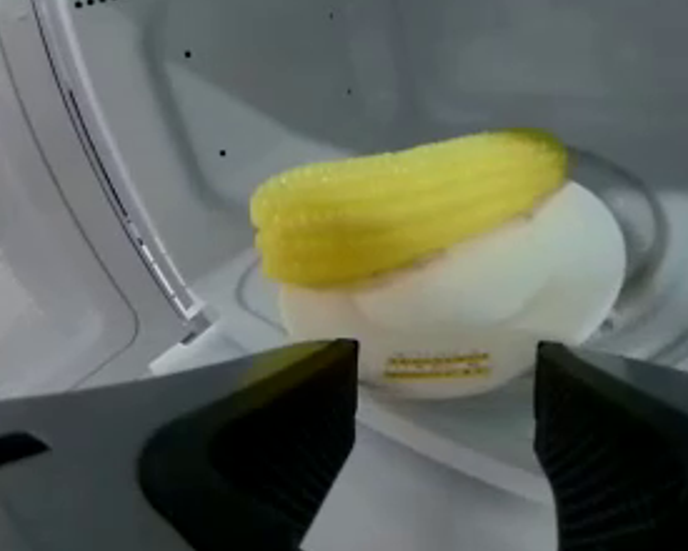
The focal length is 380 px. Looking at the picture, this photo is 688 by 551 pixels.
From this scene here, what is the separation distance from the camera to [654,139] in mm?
191

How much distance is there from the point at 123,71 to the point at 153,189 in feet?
0.20

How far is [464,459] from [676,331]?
9.1cm

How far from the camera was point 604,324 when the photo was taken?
0.417 feet

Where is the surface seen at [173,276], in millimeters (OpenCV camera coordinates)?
(-98, 4, 224)

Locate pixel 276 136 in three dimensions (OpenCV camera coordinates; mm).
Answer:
(-48, -91, 248)

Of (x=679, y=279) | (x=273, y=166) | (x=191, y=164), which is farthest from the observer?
(x=273, y=166)

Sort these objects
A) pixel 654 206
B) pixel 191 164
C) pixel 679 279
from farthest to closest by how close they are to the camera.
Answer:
pixel 191 164 > pixel 654 206 > pixel 679 279

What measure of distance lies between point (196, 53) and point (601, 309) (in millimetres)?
240

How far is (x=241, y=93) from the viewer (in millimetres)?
221

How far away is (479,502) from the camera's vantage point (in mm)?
130

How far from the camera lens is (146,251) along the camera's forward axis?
0.693 ft

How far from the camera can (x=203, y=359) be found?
233 millimetres

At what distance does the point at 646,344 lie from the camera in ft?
0.39

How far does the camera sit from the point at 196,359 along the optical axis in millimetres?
233

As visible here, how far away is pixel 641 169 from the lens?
180 millimetres

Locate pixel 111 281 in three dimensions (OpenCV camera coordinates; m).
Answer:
(-0.127, 0.009, 0.206)

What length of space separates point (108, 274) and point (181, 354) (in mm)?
63

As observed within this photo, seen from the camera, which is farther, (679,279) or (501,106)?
(501,106)

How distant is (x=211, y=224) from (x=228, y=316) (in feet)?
0.18

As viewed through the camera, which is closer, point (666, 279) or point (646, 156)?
point (666, 279)

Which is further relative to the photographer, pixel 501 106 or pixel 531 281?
pixel 501 106

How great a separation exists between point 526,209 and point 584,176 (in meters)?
0.07
